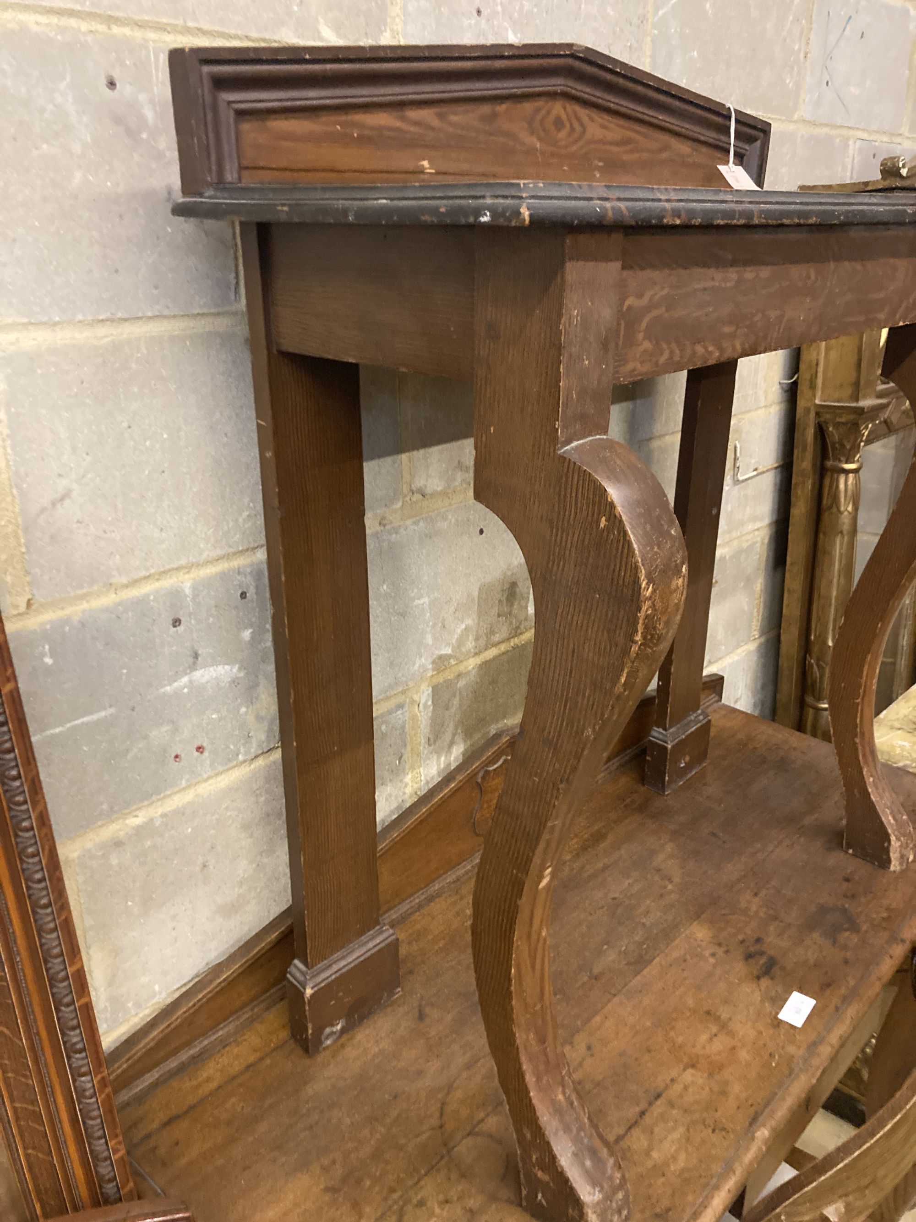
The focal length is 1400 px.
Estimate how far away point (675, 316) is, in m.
1.100
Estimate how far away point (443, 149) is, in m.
1.325
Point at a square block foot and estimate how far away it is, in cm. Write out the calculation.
Location: (342, 989)
Opposite edges: (292, 1032), (397, 941)
Span in pixels = sqrt((397 - 292)^2 + (1032 - 941)^2) = 139 px
True span ≈ 14.6 cm
Distance from the camera = focal length * true span / span in pixels = 1400 * 14.6 / 139 = 147.1 cm
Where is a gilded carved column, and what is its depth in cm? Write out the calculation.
Location: (836, 546)
Opposite edges: (814, 735), (853, 405)
Span in pixels = sqrt((853 - 814)^2 + (735 - 405)^2) = 332 px
True span ≈ 53.4 cm
Distance from the camera = focal length * true span / span in pixels = 1400 * 53.4 / 332 = 225.2 cm
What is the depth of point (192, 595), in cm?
135.3
